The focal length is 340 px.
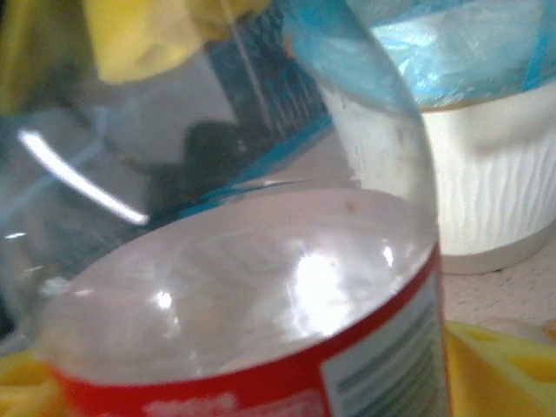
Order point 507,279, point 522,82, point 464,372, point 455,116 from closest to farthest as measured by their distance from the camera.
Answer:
point 464,372, point 522,82, point 455,116, point 507,279

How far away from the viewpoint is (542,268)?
1.202 feet

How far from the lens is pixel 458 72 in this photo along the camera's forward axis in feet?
0.688

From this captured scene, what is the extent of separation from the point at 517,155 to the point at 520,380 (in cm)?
26.0

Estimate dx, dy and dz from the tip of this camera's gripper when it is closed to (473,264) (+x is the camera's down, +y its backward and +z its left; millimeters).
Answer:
(24, -282, -215)

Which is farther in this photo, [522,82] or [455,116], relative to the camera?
[455,116]

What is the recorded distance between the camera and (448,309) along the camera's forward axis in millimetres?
375

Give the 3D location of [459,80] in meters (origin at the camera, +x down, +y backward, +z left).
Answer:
(-0.083, -0.213, -0.114)

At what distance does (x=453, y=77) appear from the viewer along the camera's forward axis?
0.697ft

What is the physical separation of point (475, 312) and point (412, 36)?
29.5cm

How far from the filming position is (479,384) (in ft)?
0.233

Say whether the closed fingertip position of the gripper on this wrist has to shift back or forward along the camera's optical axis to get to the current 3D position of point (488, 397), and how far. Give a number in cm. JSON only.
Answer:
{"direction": "back", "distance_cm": 2.5}

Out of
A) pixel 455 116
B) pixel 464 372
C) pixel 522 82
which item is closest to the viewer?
pixel 464 372

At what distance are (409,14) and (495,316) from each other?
0.308 metres

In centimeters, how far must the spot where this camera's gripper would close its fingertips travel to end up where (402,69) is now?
19.8

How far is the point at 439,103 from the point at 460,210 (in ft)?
0.416

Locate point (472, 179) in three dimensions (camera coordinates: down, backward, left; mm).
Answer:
(-28, -285, -163)

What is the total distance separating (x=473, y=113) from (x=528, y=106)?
3.6cm

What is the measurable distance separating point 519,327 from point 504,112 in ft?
0.645

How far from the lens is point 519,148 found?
0.850 ft

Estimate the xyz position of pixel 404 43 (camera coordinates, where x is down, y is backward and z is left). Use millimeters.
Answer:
(-106, -212, -79)

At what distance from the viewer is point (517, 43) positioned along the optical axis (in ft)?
0.634

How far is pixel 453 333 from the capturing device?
8.1 centimetres

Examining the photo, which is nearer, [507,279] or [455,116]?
[455,116]

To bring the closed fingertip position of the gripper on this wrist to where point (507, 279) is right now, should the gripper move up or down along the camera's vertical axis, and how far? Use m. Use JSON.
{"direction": "down", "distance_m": 0.040}

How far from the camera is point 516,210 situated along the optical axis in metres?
0.313

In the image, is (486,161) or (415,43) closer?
(415,43)
